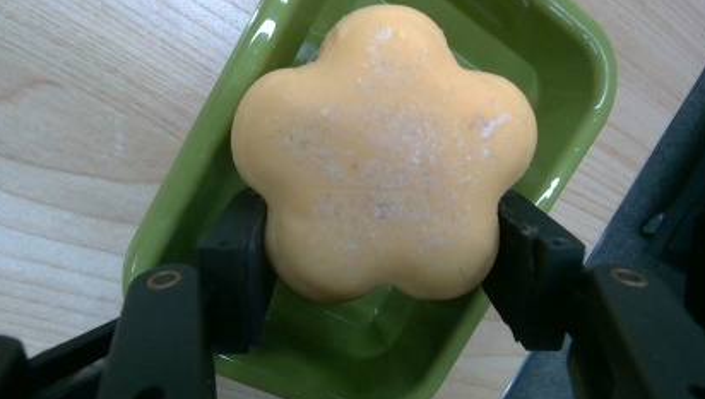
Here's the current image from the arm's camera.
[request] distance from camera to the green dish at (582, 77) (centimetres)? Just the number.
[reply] 10.5
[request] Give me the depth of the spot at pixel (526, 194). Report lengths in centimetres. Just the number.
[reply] 11.1
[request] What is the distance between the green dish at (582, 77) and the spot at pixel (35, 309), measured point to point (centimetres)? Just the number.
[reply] 18.2
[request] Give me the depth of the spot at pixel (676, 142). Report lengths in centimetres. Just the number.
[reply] 94.2
